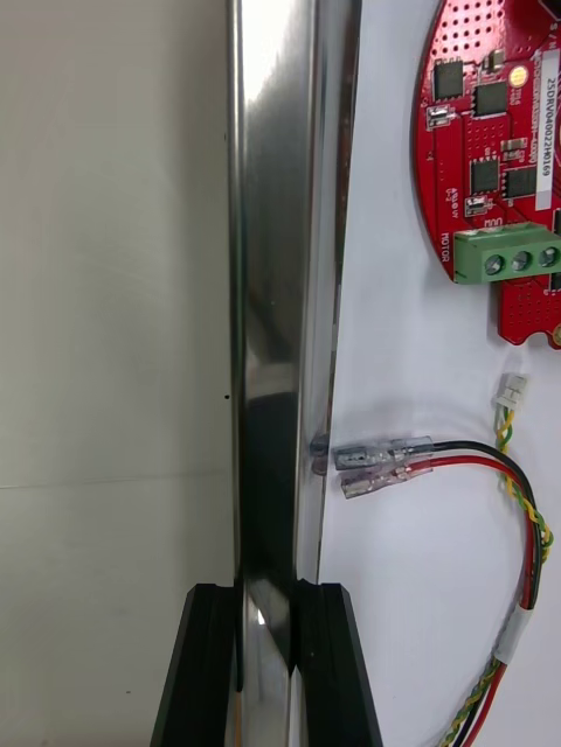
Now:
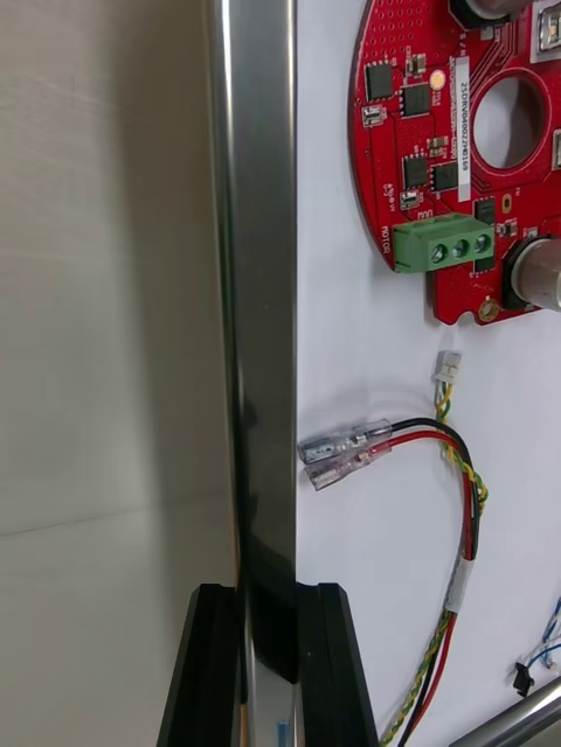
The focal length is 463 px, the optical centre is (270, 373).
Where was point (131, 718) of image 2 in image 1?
out of view
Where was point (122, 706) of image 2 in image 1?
out of view
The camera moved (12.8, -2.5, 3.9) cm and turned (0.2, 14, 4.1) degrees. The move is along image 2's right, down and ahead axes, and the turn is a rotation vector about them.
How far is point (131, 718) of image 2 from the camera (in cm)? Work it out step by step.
In image 1: out of view, so can't triangulate
Estimated depth ≈ 16.0 cm
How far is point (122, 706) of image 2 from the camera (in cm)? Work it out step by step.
In image 1: out of view, so can't triangulate
Estimated depth ≈ 15.7 cm
